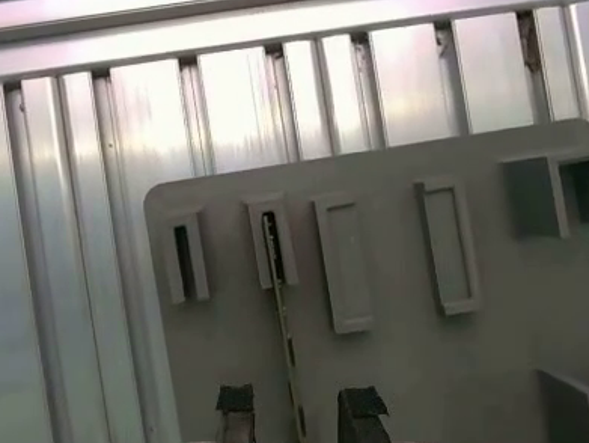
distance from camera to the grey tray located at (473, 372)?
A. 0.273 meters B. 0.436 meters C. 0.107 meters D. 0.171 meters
A.
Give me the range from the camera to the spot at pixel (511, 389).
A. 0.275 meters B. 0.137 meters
A.
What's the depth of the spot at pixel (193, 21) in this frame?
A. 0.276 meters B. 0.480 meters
A.
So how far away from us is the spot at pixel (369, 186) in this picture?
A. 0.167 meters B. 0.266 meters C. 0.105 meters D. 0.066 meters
B.
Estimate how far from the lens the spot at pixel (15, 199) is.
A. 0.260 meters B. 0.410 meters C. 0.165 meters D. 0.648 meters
A.
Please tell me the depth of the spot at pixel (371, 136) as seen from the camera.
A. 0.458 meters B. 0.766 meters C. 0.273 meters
C.
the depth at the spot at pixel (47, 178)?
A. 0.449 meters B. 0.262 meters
B.
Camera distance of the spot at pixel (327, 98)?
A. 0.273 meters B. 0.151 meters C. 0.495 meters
A.
